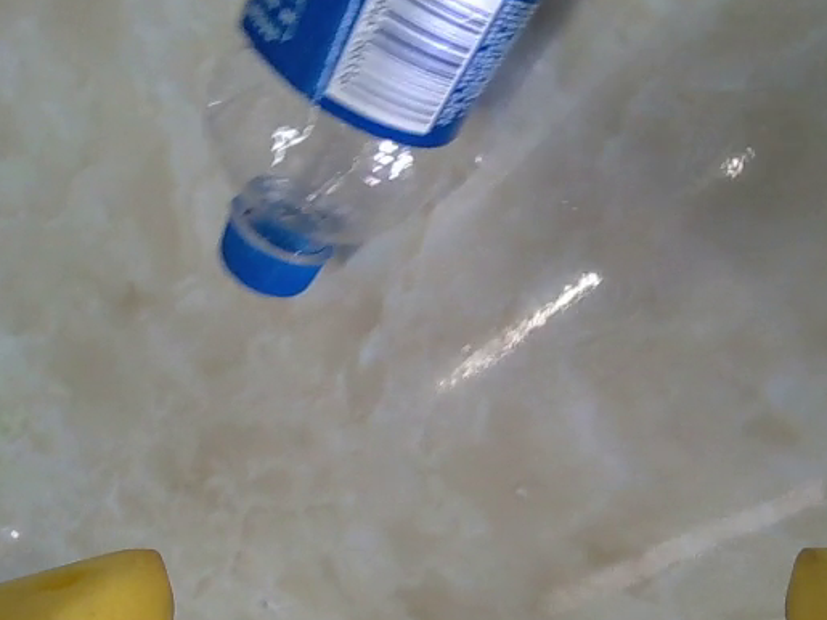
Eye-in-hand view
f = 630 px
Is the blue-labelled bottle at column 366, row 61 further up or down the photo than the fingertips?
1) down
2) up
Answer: 2) up
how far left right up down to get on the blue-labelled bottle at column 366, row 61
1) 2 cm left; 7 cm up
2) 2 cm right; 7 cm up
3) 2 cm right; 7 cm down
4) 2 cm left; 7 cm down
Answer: 1) 2 cm left; 7 cm up
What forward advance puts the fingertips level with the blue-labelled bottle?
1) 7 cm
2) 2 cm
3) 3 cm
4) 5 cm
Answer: 1) 7 cm
